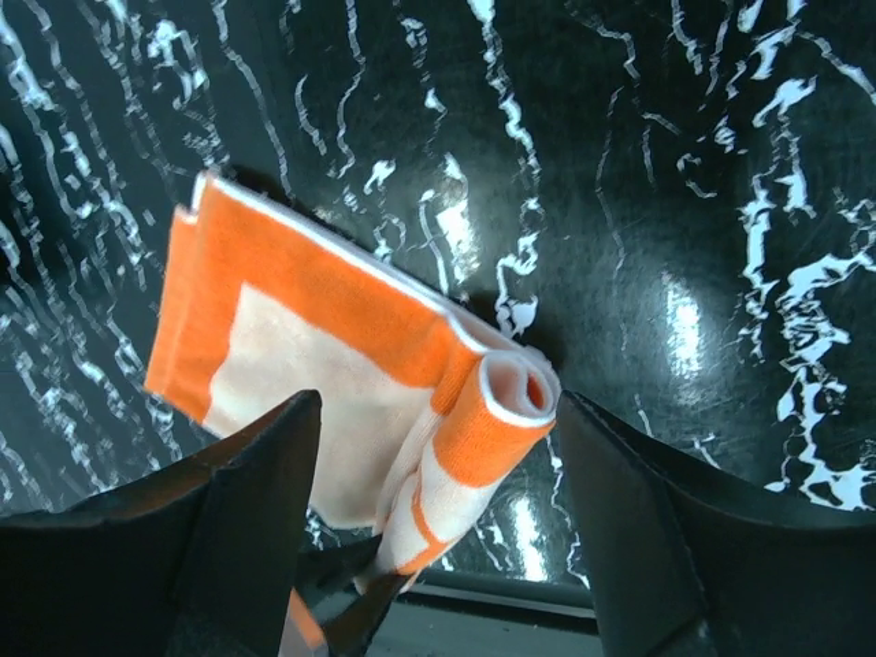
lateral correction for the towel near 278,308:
left
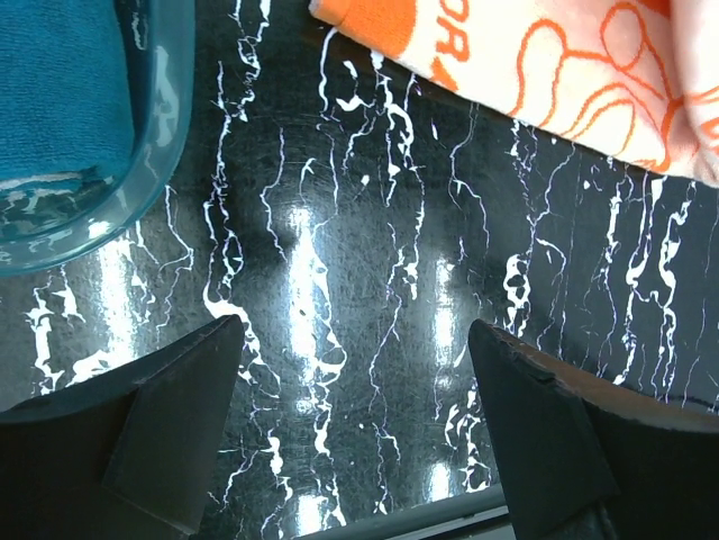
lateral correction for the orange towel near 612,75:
right
